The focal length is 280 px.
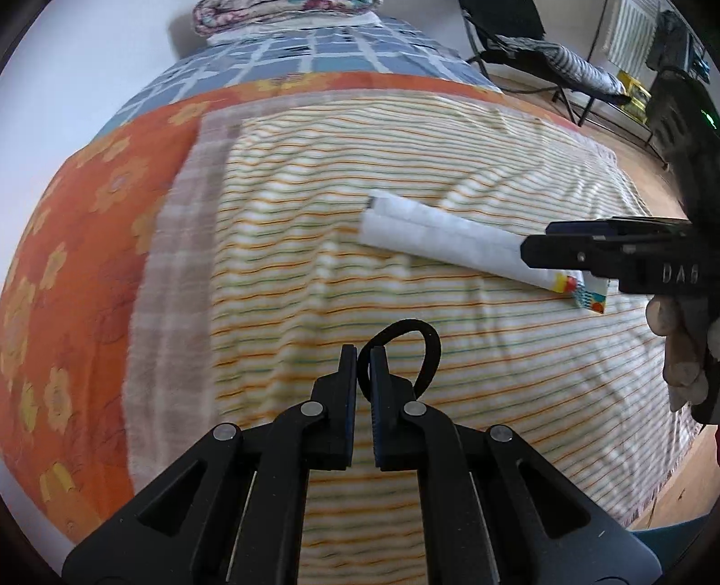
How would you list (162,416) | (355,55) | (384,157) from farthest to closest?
1. (355,55)
2. (384,157)
3. (162,416)

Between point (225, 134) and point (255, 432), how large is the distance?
0.937 feet

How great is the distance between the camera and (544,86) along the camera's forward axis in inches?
45.56

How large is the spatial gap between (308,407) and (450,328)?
10.2 cm

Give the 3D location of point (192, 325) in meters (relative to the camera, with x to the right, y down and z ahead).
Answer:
(-0.105, 0.022, 0.151)

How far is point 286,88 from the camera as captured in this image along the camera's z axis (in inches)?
12.41

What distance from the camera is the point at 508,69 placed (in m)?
1.162

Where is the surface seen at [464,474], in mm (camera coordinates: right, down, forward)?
(25, 43, 53)

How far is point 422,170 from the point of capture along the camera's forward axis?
0.689 feet

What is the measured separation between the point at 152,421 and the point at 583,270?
258mm

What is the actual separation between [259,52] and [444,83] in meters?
0.549

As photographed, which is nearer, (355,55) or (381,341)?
(381,341)

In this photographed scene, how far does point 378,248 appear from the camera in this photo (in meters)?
0.173

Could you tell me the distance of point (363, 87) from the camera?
1.032ft

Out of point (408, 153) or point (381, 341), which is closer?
point (381, 341)

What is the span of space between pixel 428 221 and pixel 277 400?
13.5 cm

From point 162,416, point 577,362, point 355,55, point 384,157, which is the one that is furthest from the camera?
point 355,55

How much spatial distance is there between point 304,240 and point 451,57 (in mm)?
717

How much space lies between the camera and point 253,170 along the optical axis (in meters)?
0.201

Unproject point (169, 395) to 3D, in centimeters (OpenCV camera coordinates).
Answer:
(-11.4, 6.3, 13.1)

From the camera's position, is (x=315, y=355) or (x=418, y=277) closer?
(x=315, y=355)

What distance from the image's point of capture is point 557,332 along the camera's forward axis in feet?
0.511

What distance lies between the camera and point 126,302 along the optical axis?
164 mm
